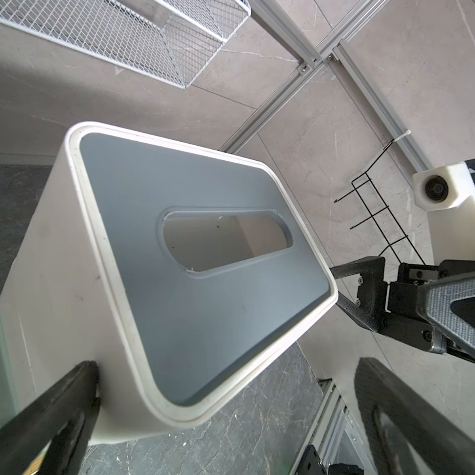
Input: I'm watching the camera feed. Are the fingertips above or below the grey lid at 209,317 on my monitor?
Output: below
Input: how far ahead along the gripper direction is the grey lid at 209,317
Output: 2 cm
